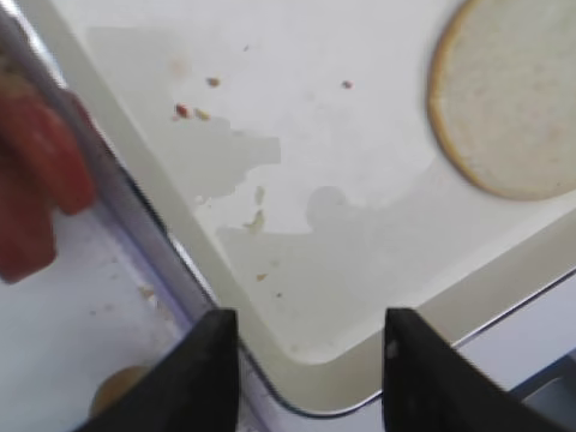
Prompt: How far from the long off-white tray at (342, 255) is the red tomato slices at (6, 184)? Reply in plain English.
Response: Between the red tomato slices at (6, 184) and the long off-white tray at (342, 255), the distance is 12.9 centimetres.

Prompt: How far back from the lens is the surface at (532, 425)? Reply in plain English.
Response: Relative to the camera, the surface at (532, 425) sits at a depth of 7.4 centimetres.

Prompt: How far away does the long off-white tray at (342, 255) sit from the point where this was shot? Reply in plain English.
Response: In this image, the depth of the long off-white tray at (342, 255) is roughly 24.2 centimetres.

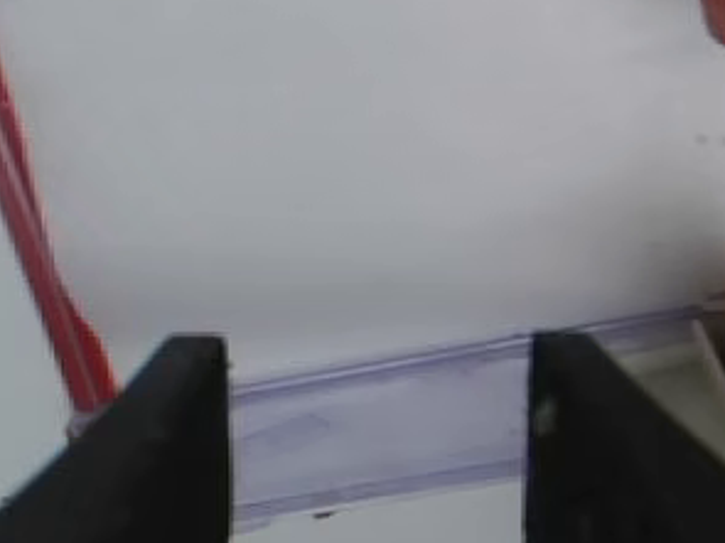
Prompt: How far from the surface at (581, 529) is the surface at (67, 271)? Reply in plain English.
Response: Between the surface at (67, 271) and the surface at (581, 529), the distance is 18.3 centimetres.

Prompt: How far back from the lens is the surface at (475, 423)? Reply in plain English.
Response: Relative to the camera, the surface at (475, 423) sits at a depth of 28.0 centimetres.

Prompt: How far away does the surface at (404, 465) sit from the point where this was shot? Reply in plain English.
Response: In this image, the depth of the surface at (404, 465) is roughly 28.6 centimetres.

